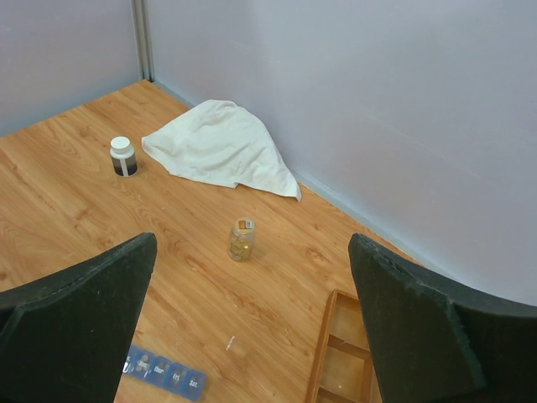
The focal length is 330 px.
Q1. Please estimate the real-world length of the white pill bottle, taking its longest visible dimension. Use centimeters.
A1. 9.3

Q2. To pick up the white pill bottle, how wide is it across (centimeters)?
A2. 5.0

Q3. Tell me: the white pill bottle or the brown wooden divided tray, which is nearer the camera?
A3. brown wooden divided tray

